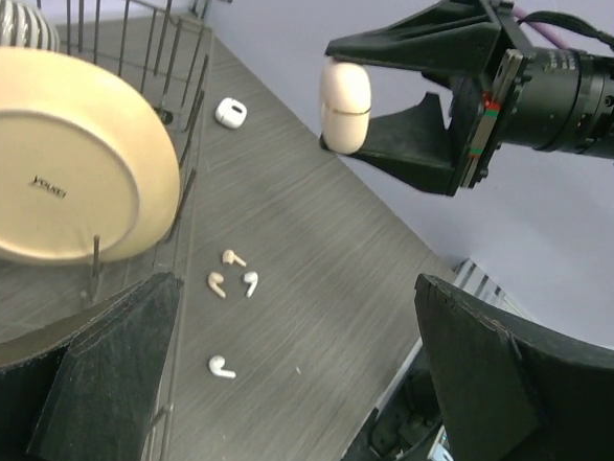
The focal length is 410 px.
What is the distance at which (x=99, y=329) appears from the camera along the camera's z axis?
0.308ft

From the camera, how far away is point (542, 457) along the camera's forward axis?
0.07 meters

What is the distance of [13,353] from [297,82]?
761 mm

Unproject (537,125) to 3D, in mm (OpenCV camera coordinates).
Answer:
(129, -59, 230)

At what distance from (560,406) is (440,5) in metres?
0.23

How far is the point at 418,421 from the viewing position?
0.49m

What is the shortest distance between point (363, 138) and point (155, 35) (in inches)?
25.02

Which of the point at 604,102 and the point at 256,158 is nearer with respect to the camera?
the point at 604,102

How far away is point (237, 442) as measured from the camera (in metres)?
0.40

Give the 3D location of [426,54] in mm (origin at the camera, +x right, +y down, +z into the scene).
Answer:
(57, -84, 197)

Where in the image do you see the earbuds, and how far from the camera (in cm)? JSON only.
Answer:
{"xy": [250, 283], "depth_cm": 50.5}

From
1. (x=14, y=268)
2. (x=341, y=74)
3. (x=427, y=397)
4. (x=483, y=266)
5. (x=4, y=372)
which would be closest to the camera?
(x=4, y=372)

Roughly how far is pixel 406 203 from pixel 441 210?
0.07m

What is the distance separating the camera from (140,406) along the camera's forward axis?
0.12 meters

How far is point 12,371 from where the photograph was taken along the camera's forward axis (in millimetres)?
66

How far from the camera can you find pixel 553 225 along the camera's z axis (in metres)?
0.64

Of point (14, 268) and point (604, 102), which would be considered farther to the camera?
point (14, 268)

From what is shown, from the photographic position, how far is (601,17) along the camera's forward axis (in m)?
0.50
